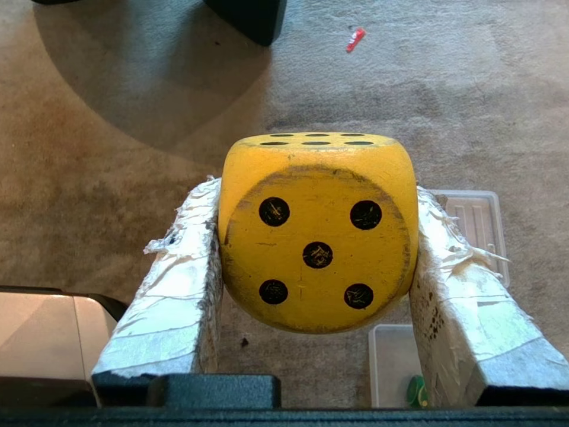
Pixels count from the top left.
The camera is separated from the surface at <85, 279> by 0.690 m.
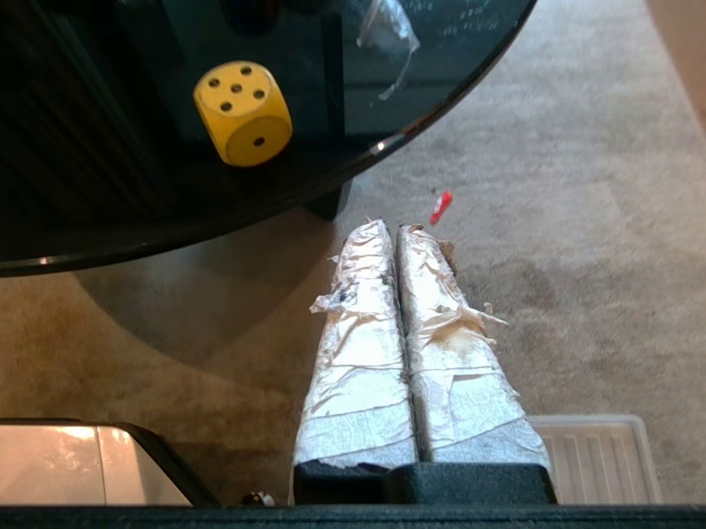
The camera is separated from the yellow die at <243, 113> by 0.292 m.
